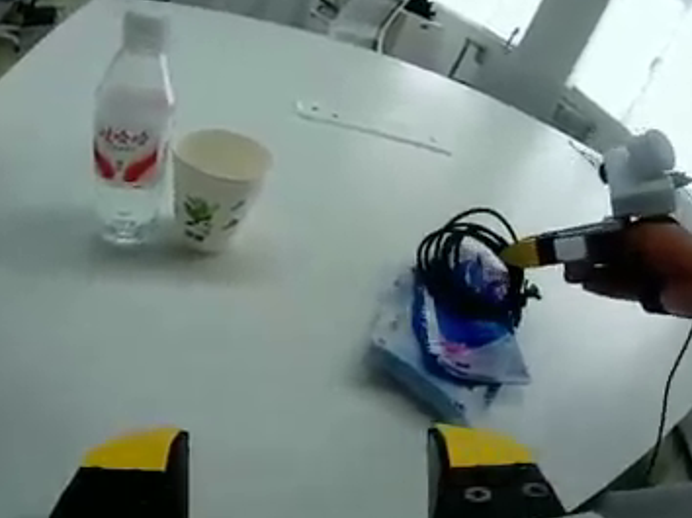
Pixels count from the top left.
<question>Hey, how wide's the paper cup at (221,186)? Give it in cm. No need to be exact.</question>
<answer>Probably around 6 cm.</answer>
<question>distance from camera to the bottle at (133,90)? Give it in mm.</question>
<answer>Its depth is about 220 mm.</answer>
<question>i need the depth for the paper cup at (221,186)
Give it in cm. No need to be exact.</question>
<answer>27 cm, roughly.</answer>
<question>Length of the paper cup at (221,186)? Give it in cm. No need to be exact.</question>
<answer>Probably 9 cm.</answer>
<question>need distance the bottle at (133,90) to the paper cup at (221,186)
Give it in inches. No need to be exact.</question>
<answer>Around 4 in, point to point.</answer>
